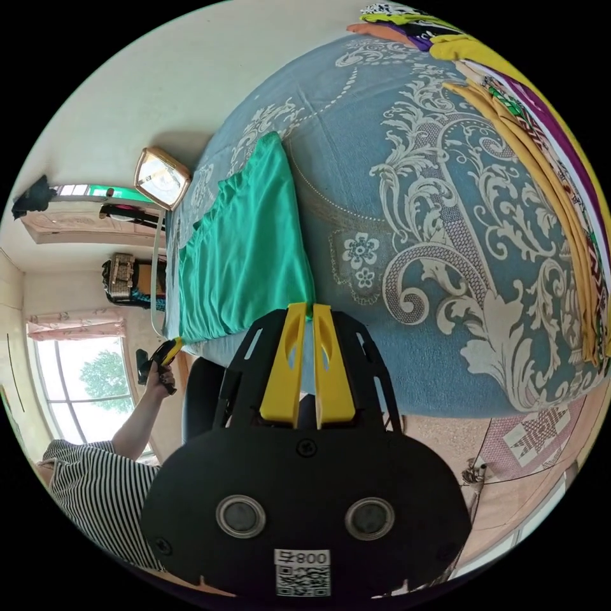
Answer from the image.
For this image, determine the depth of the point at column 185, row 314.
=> around 556 mm
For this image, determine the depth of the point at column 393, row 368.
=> around 177 mm
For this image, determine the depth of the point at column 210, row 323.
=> around 428 mm
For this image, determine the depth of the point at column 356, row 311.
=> around 208 mm
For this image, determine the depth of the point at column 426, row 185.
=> around 150 mm
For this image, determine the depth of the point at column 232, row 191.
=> around 408 mm
